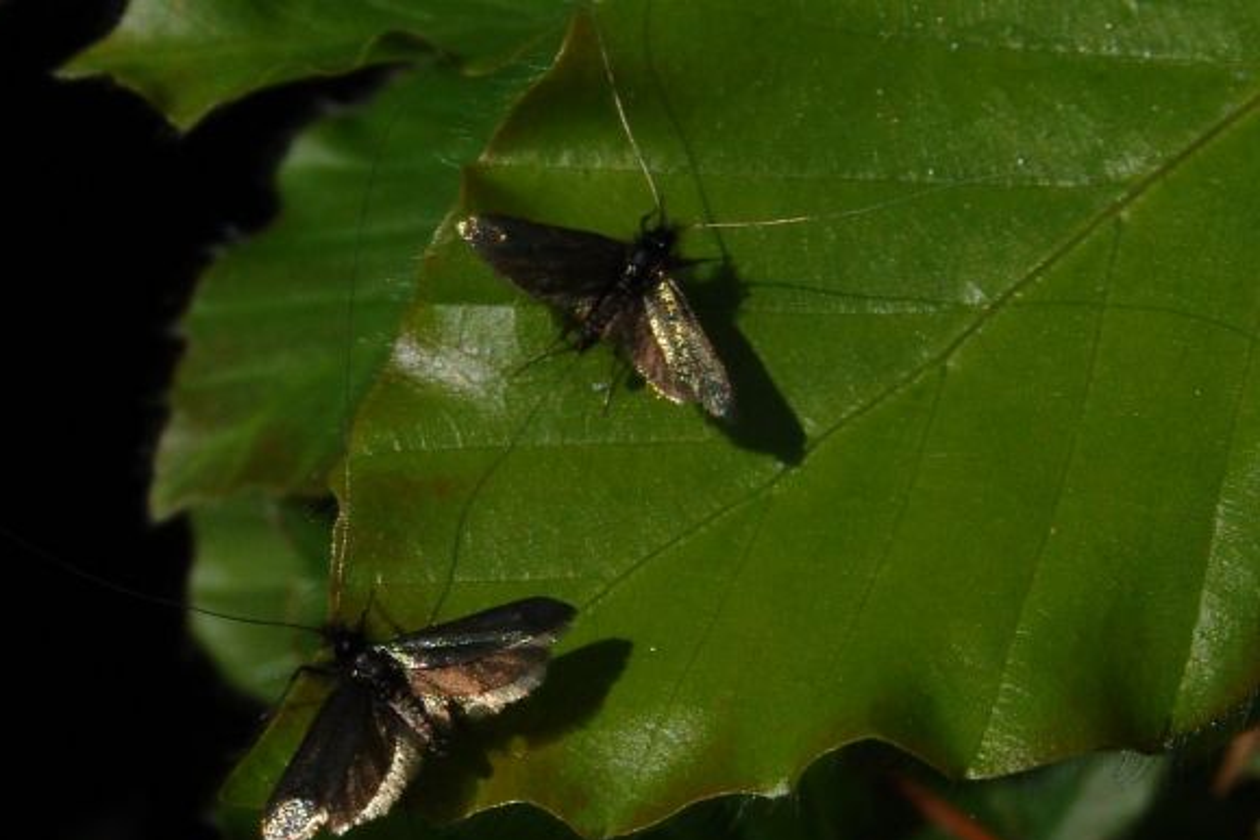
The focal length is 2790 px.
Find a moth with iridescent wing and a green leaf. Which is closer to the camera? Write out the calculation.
Moth with iridescent wing: pixel (403, 710), depth ≈ 8.0 cm
Green leaf: pixel (318, 292), depth ≈ 10.3 cm
Comparison: 8.0 < 10.3
Answer: moth with iridescent wing
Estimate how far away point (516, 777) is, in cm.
7.8
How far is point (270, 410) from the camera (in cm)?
10.1
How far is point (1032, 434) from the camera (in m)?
0.080
